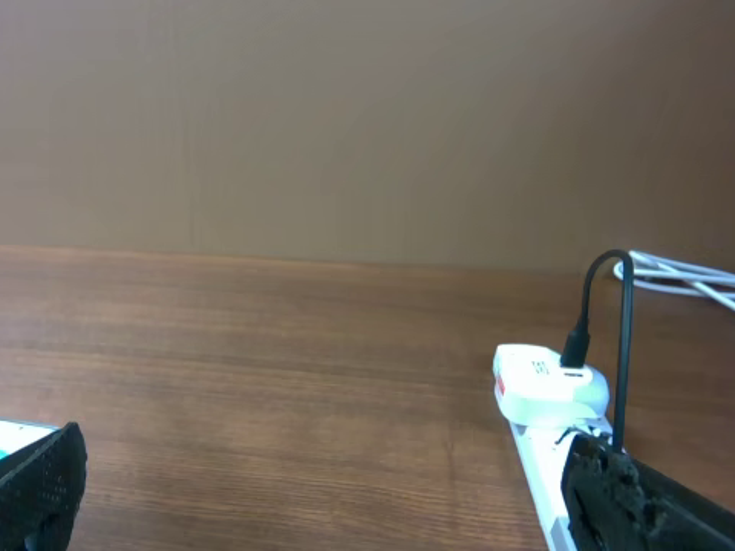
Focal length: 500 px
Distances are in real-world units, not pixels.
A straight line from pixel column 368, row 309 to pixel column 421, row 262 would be 0.142 m long.
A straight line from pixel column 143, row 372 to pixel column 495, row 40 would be 0.483 m long.
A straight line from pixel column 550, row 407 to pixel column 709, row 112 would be 0.432 m long.
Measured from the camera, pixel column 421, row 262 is 0.648 m away.
